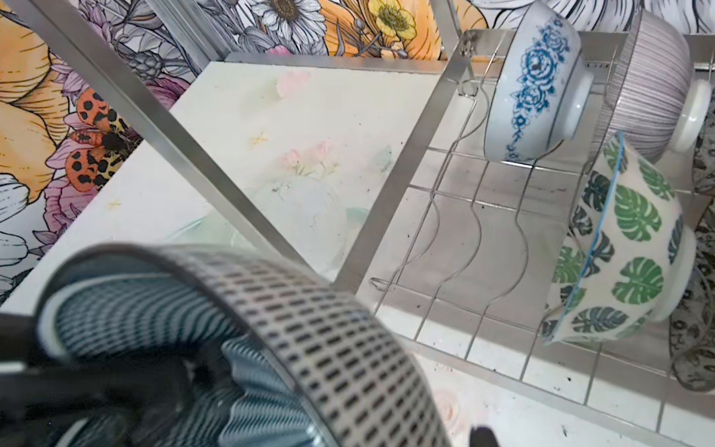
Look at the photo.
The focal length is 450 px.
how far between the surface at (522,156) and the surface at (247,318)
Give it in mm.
Roughly 289 mm.

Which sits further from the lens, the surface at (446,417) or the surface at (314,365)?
The surface at (446,417).

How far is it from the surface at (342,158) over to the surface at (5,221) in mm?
Roughly 429 mm.

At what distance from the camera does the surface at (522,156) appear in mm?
Roughly 318 mm.

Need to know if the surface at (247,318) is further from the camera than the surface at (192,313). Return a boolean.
False

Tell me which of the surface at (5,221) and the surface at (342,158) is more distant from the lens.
The surface at (5,221).

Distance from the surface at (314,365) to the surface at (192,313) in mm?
Roughly 69 mm.

